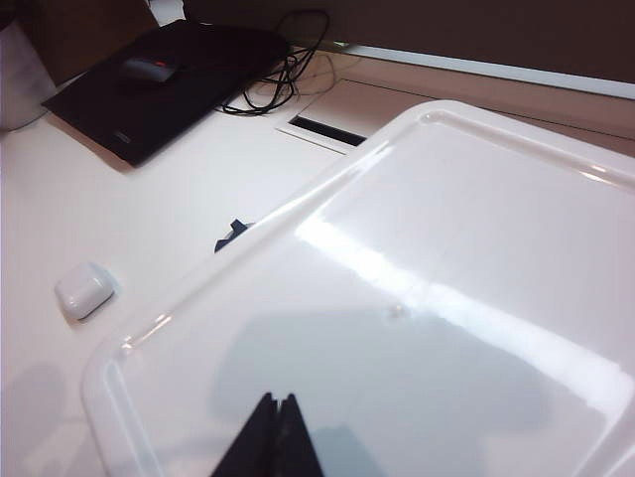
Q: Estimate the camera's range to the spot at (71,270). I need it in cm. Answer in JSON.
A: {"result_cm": 42.0}
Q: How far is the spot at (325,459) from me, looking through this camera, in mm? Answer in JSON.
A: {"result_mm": 193}
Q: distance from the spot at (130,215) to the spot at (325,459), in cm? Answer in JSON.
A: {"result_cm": 38.1}
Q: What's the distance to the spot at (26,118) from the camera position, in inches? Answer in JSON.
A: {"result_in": 30.2}
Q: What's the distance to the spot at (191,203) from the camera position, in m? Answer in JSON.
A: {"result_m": 0.470}
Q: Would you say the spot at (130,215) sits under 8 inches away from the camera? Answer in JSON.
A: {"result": false}
